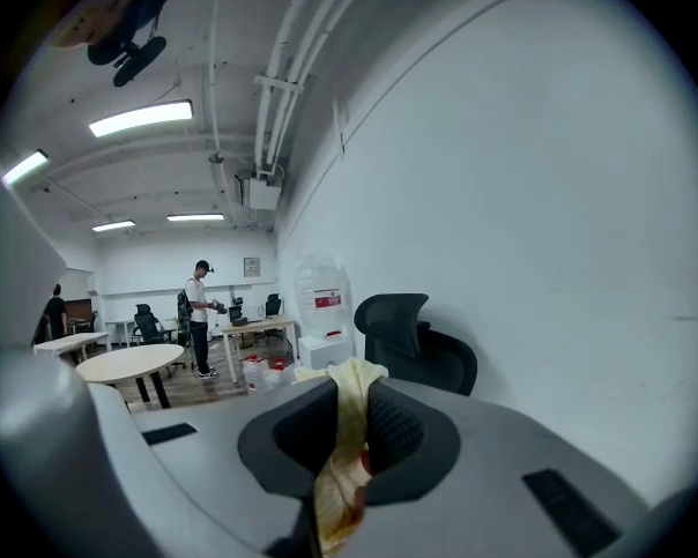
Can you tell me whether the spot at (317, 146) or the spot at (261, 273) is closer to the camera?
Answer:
the spot at (317, 146)
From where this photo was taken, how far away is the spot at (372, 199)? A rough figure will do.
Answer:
0.9 meters
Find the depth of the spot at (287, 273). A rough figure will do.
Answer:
3.6 meters
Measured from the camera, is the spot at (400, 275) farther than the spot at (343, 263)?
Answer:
no
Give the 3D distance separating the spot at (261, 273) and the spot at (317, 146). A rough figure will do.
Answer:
4.5 meters
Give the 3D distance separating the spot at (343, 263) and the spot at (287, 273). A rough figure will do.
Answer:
2.7 meters
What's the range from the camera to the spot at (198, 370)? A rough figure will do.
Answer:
2.3 meters
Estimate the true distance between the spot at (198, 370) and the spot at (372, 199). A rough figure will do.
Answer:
3.7 meters
